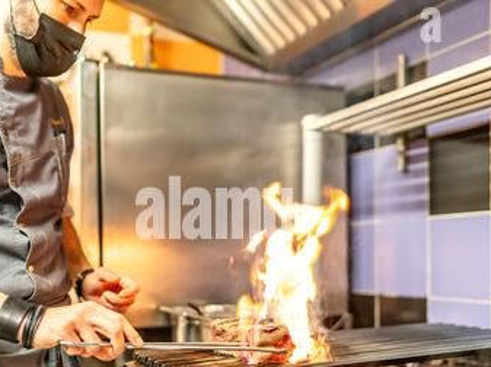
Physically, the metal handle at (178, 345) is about 0.45 m in length.
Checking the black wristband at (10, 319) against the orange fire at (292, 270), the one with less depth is the black wristband.
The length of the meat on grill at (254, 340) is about 0.17 m.
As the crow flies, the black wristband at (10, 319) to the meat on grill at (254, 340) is 0.49 m.
